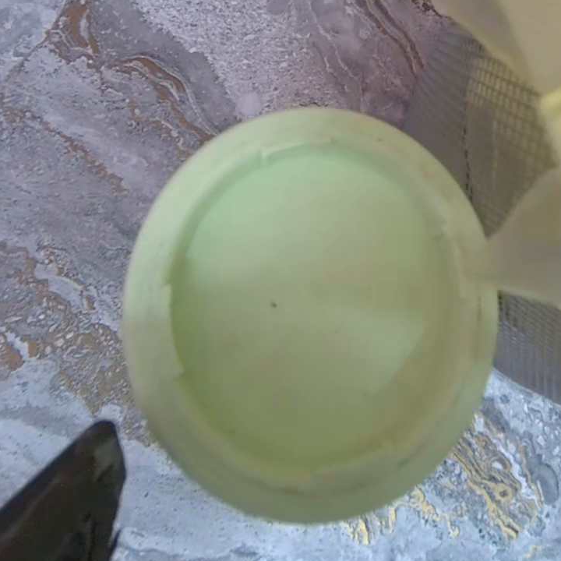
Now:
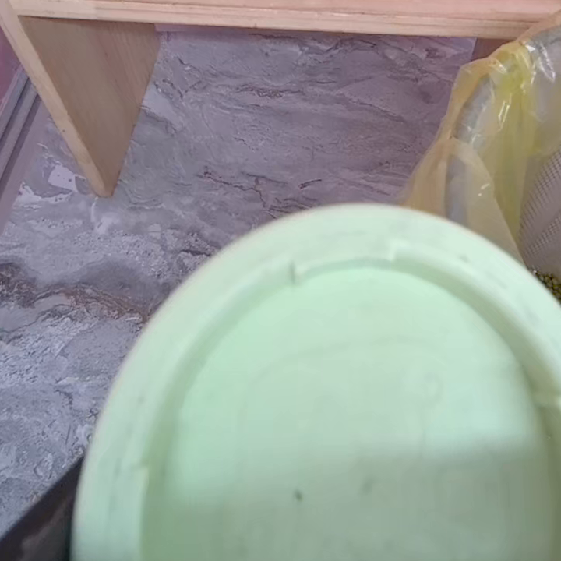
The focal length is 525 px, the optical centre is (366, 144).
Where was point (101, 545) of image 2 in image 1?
moved
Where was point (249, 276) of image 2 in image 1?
moved
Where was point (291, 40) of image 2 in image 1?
out of view
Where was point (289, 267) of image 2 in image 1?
moved
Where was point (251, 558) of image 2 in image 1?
moved
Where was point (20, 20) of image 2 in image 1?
out of view
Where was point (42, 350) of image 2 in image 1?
out of view
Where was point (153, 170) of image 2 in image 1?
out of view
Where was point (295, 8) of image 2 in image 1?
out of view
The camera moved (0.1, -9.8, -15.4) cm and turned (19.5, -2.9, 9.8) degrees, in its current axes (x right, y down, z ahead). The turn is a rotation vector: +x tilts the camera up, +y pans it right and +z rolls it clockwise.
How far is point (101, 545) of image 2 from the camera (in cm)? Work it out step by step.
Same point in image 1: it moved, so can't triangulate
Depth ≈ 6.6 cm
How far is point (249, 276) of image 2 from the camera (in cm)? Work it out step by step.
Same point in image 1: it moved, so can't triangulate
Depth ≈ 7.8 cm
